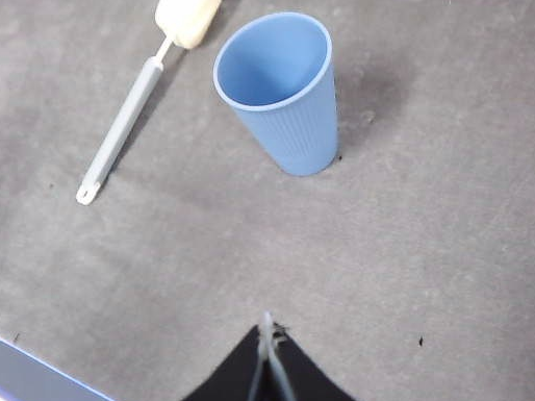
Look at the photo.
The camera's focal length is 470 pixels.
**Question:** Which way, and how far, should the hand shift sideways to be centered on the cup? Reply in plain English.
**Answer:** To be in line with the cup, the fingertips should slide 6 millimetres to the right.

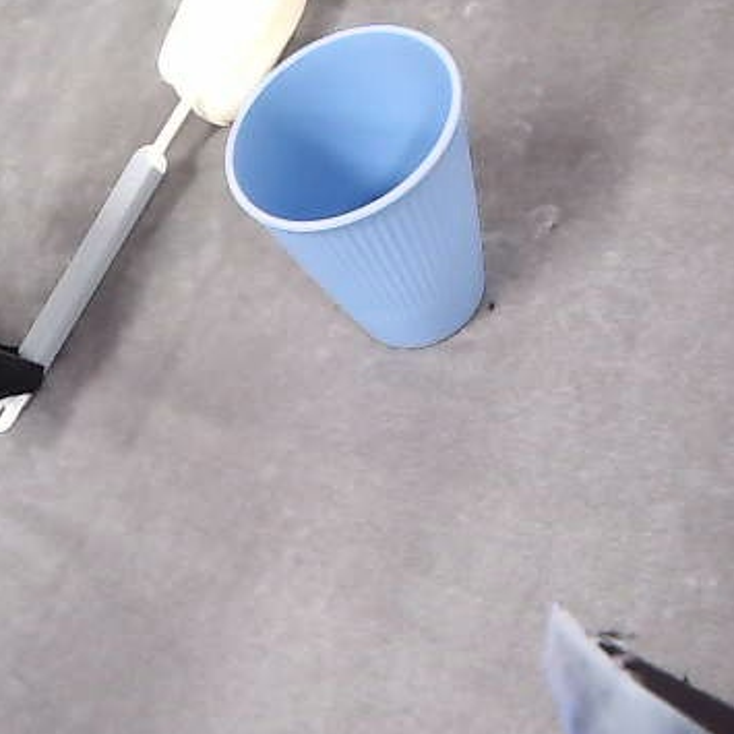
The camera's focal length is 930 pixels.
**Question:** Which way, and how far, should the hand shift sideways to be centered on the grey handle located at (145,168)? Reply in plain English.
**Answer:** To be in line with the grey handle, the fingertips should slide 47 millimetres to the left.

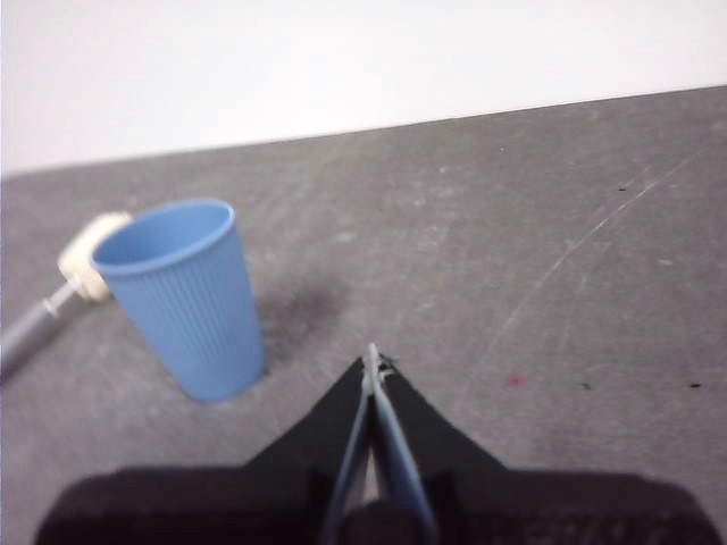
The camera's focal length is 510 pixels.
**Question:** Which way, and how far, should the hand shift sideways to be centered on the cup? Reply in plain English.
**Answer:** To be in line with the cup, the fingertips should slide 103 millimetres to the left.

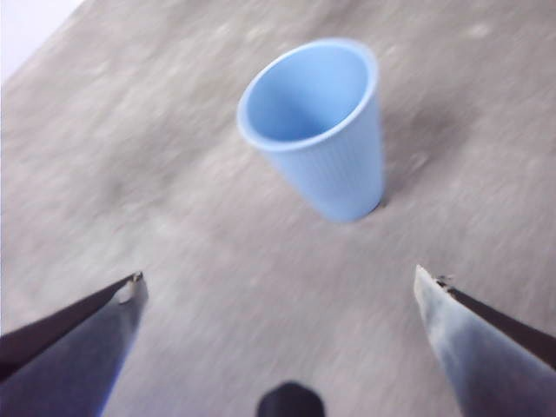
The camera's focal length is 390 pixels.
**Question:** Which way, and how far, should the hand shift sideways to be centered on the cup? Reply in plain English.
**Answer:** To be in line with the cup, the fingertips should slide 17 millimetres to the right.

